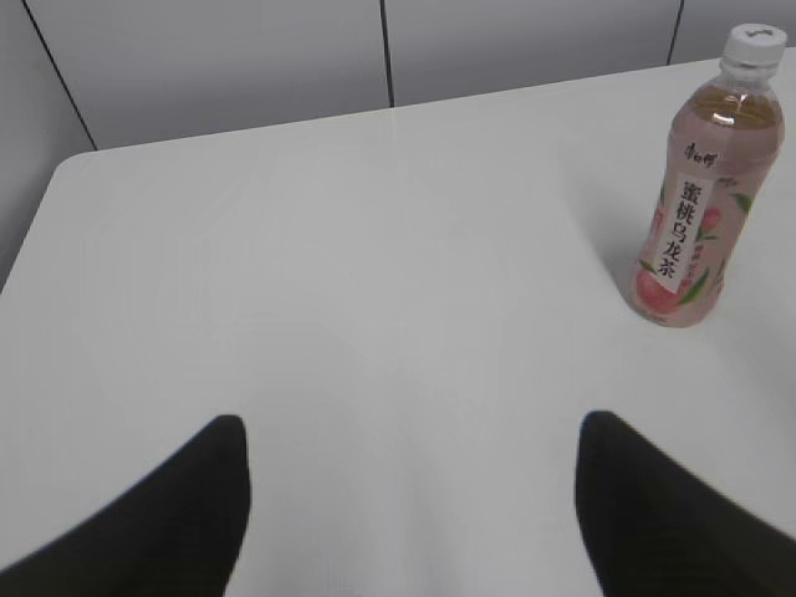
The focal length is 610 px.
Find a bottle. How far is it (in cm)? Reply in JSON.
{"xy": [728, 129], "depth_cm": 35.9}
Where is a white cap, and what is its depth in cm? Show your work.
Location: (755, 44)
Edges: (749, 65), (762, 25)
Apparent size = sqrt((762 - 749)^2 + (65 - 25)^2) = 42 px
Physical size: about 2.4 cm
Distance = focal length * physical size / apparent size = 610 * 2.4 / 42 = 34.9 cm
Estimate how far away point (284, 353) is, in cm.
47.4
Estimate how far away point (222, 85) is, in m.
0.79
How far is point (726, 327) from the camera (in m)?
0.46
